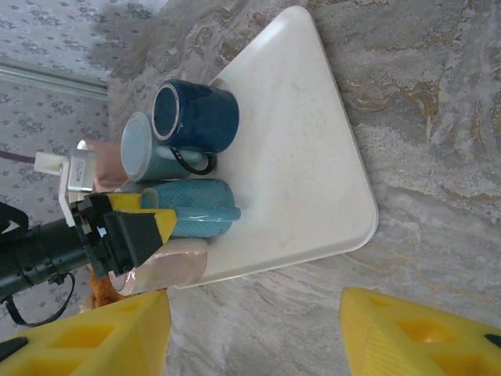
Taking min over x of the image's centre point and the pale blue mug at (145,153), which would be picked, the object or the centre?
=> the object
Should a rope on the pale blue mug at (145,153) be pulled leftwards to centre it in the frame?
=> no
